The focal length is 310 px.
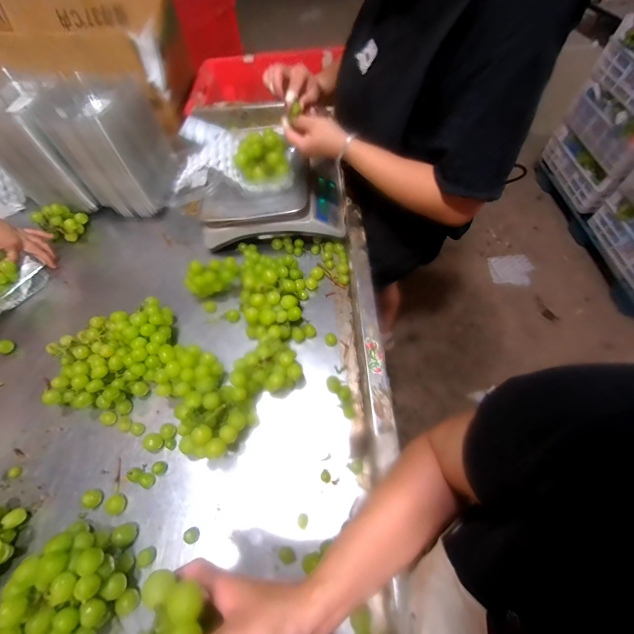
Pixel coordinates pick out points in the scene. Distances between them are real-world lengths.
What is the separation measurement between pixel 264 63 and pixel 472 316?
1.411 meters

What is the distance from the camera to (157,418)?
0.565 metres

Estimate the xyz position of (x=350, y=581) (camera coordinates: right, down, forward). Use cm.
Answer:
(2.9, 22.7, 26.7)

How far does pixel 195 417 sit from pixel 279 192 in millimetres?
491

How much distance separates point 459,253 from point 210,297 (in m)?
1.416

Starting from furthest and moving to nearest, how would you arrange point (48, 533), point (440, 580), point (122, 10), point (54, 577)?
1. point (122, 10)
2. point (48, 533)
3. point (54, 577)
4. point (440, 580)

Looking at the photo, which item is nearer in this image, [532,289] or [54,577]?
[54,577]

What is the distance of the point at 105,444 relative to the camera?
0.549m

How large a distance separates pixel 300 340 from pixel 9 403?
57.9cm

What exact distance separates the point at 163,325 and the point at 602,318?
1855 mm

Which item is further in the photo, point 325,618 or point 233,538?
point 233,538

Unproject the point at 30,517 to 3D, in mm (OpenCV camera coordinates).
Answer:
(-466, 326, 508)

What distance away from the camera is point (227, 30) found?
2.094 meters

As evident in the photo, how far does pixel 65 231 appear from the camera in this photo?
2.558ft

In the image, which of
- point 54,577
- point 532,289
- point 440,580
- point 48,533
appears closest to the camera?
point 440,580

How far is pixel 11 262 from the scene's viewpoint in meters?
0.695

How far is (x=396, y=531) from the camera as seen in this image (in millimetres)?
289

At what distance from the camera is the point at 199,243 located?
81.3 cm

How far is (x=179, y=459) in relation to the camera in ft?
1.738

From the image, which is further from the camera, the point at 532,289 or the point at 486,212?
the point at 486,212

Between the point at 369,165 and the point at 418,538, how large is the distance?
518 mm

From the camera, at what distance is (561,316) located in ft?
4.882

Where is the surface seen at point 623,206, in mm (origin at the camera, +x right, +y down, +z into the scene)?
(1394, -505, 1419)
